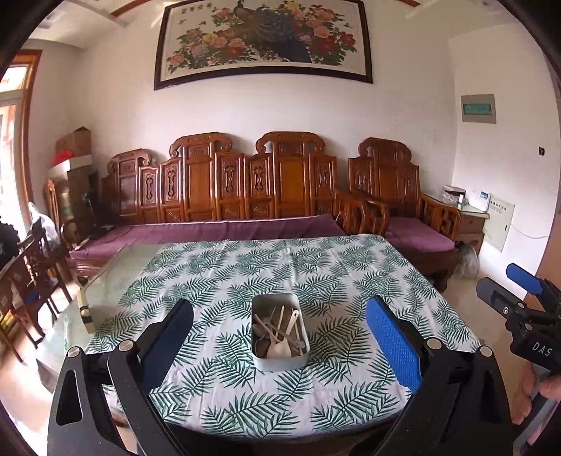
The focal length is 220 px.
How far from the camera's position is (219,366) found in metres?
0.411

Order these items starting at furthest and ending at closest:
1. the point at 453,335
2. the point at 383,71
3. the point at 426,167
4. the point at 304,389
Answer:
the point at 426,167 → the point at 383,71 → the point at 453,335 → the point at 304,389

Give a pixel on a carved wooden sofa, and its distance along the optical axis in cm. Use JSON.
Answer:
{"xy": [224, 182], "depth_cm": 156.2}

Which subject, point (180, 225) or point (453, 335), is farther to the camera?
point (180, 225)

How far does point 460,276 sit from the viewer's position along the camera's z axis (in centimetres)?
141.4

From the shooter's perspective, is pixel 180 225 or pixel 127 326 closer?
pixel 127 326

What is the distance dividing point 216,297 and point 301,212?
1127mm

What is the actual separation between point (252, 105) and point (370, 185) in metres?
1.134

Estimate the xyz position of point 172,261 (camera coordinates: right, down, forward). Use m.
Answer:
(-0.453, 0.094, 0.827)

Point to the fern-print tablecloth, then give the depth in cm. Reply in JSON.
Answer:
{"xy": [245, 273], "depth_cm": 75.7}

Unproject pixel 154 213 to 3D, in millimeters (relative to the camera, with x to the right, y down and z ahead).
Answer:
(-1041, -211, 1568)

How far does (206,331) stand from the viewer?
506mm

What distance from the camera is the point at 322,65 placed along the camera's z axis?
50.33 inches

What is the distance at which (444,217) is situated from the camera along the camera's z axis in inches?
50.88

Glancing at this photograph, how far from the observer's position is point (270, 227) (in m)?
1.444

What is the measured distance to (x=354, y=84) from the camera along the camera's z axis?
1.360 m

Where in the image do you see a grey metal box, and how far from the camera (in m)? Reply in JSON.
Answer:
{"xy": [279, 361], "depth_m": 0.388}

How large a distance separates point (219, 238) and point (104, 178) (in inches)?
55.63

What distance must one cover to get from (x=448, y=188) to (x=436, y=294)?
63.91 inches

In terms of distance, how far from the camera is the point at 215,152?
150.7 centimetres
